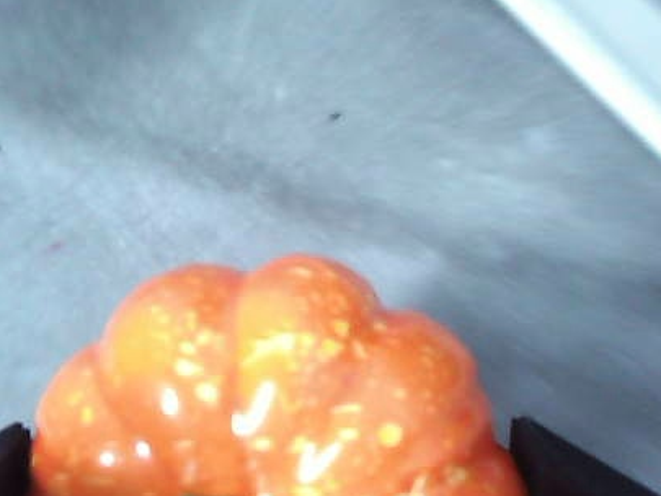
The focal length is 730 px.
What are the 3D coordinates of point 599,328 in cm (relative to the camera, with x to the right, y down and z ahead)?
(8.5, 2.6, 24.2)

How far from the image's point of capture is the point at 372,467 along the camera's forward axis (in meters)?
0.09

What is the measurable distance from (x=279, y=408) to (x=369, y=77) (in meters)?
0.19

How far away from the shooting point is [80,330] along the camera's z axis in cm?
24.8

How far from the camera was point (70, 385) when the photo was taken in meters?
0.10

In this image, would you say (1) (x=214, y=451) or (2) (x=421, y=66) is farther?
(2) (x=421, y=66)

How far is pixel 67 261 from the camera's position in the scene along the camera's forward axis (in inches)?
9.95

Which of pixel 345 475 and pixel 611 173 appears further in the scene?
pixel 611 173

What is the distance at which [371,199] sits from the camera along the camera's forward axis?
10.00 inches

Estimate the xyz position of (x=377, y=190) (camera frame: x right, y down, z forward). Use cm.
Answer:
(1.6, -2.0, 25.4)

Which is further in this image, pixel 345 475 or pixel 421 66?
pixel 421 66

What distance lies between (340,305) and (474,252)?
0.15 m

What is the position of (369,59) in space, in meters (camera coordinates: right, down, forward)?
(0.014, -0.067, 0.264)

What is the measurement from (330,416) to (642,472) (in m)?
0.17

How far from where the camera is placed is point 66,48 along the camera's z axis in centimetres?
27.0

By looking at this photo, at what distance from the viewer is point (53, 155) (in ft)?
0.86

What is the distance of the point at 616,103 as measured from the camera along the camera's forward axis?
25.9cm

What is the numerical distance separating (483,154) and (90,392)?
0.18 metres

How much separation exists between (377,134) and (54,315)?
129mm

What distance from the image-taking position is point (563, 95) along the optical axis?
0.849ft
